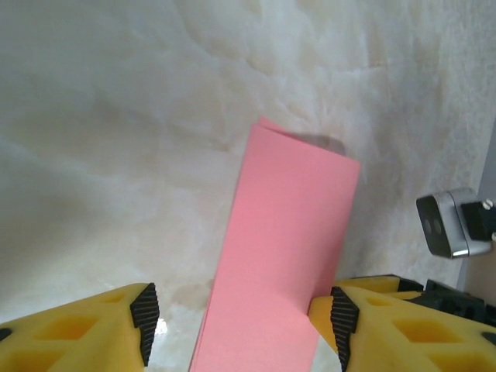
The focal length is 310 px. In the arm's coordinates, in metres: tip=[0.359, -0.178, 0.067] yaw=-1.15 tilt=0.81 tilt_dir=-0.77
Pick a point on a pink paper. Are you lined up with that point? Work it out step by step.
Pink paper: at (291, 205)
Spot straight below the gripper: (158, 251)
Error right in the picture ≈ 0.087 m
Error up in the picture ≈ 0.007 m
Picture right, in the arm's axes = (cos(yaw), sin(yaw)) = (cos(-1.15), sin(-1.15)) = (0.408, -0.913)
Picture up, in the arm's axes = (-sin(yaw), cos(yaw)) = (0.913, 0.408)
Move = error right × picture right + error up × picture up = 0.087 × (0.408, -0.913) + 0.007 × (0.913, 0.408) = (0.042, -0.077) m
New position = tip + move = (0.359, -0.178) + (0.042, -0.077) = (0.401, -0.255) m
Length of the move = √(0.042² + (-0.077)²) = 0.088 m
Lined up (within 0.02 m)? 0.088 ≥ 0.02, so no
